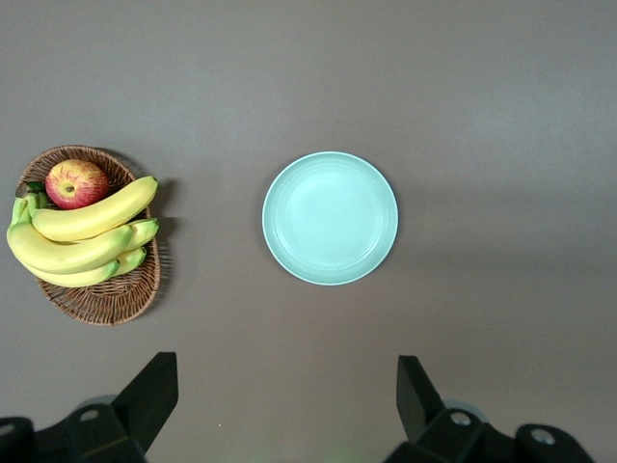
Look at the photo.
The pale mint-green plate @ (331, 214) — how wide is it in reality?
The real-world width of the pale mint-green plate @ (331, 214) is close to 19.9 centimeters.
